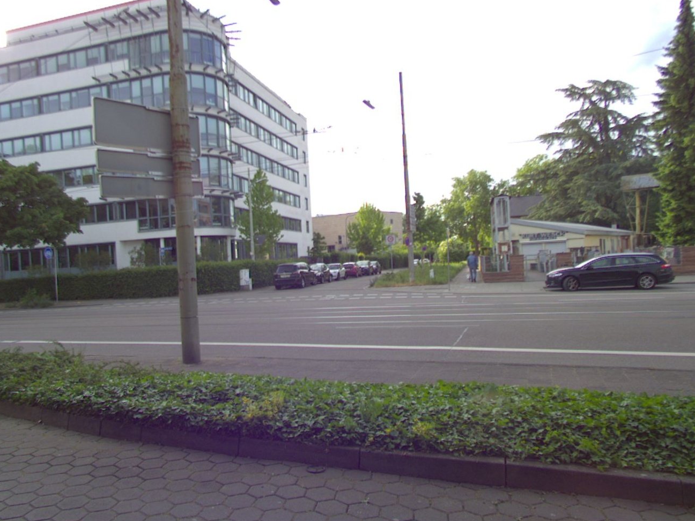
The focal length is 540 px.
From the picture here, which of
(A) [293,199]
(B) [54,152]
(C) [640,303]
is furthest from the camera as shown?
(A) [293,199]

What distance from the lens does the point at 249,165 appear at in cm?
5450

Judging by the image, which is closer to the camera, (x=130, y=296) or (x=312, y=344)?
(x=312, y=344)

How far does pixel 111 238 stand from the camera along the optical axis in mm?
41207

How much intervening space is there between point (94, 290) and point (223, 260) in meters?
8.68

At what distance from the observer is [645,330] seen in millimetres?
11315

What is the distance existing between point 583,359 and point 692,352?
177 cm

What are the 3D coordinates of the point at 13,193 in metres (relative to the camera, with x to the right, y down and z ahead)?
(-19.43, -3.81, 29.52)

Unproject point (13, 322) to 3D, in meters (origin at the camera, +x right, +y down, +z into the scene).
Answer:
(-13.72, 2.49, 20.77)

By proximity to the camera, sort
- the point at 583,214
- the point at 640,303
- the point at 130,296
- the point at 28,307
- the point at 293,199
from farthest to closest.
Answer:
1. the point at 583,214
2. the point at 293,199
3. the point at 130,296
4. the point at 28,307
5. the point at 640,303

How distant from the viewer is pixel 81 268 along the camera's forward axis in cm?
3871

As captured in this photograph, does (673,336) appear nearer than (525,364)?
No

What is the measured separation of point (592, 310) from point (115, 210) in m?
36.5

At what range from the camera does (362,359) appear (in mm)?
9778

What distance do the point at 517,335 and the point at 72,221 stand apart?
28.8 meters

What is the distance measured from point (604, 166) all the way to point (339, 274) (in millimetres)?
47371

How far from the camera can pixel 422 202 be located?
3987cm

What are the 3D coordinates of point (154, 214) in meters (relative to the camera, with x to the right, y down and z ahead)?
(-17.34, -4.06, 46.45)

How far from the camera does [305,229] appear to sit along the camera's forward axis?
7226cm

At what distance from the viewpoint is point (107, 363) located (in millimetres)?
9794

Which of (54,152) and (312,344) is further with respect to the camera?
(54,152)

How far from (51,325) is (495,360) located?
642 inches

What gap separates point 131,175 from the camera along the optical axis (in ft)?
28.1
